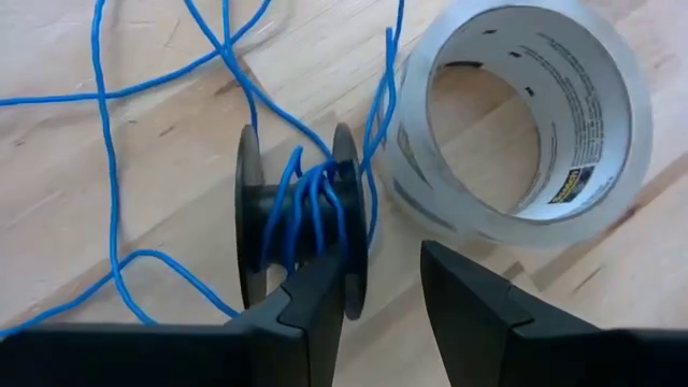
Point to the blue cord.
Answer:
[109, 161]

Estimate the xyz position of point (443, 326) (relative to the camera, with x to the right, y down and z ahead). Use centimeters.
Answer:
(2.4, 3.2, 8.5)

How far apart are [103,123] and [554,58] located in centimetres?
19.2

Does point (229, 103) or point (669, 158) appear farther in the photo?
point (669, 158)

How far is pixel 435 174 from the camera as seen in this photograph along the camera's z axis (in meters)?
0.122

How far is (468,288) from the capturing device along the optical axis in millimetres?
72

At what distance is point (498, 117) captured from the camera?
0.563ft

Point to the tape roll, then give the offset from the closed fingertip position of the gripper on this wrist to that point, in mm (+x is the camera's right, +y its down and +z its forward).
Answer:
[527,119], offset (81, -57, 64)

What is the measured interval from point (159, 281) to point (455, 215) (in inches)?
4.91

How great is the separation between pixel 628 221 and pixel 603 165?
2.75 inches

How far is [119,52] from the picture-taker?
0.152 m

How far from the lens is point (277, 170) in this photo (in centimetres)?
15.7

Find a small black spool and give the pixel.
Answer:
(296, 230)

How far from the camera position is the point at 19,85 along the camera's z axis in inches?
5.76

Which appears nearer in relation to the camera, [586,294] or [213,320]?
[213,320]

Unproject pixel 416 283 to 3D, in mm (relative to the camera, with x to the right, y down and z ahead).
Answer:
(33, 41, 163)

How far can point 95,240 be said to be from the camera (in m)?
0.146

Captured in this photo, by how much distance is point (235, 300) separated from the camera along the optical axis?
151 mm
